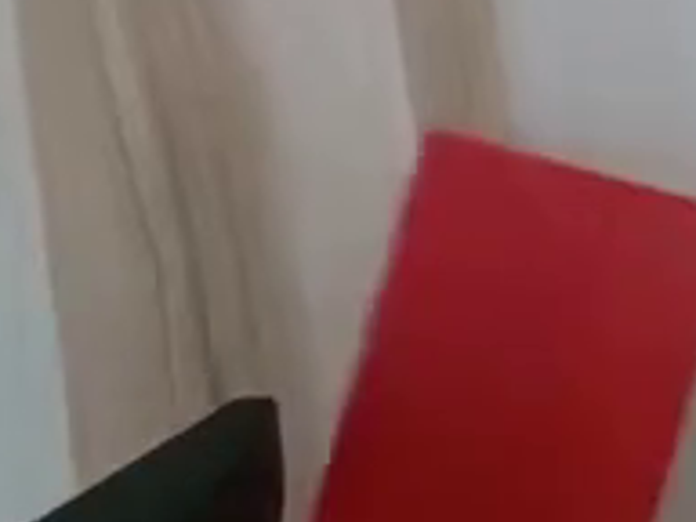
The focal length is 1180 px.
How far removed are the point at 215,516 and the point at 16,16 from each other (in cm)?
6.1

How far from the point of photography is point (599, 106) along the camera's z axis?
109 millimetres

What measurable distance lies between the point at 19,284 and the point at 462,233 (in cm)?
4.5

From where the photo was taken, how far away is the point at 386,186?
11.3 cm

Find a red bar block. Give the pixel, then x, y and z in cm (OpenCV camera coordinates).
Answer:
(502, 487), at (1.4, 2.0, 10.3)

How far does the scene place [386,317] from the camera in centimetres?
10.7

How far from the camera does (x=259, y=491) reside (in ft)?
0.312

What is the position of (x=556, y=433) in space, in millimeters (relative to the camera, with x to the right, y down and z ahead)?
(18, 15, 103)

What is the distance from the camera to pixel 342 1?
0.115 metres

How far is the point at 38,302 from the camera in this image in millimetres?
120

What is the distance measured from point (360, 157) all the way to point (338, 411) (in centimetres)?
2.4

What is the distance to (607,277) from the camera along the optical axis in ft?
0.337

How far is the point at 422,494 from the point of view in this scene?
0.105m

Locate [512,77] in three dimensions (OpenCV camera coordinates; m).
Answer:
(0.016, -0.017, 0.111)
